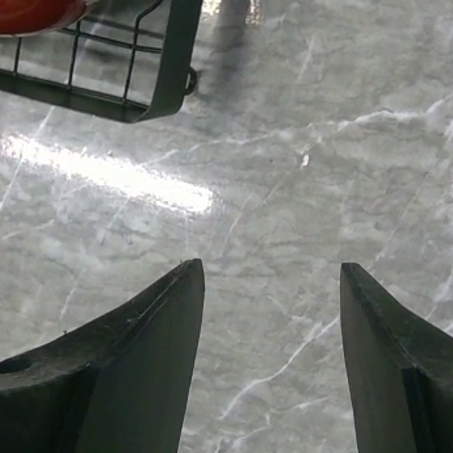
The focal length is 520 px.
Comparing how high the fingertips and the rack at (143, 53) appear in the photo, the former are lower.
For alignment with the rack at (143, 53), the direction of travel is left.
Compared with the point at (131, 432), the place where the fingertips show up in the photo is higher.
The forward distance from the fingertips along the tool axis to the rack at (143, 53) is 197 mm.
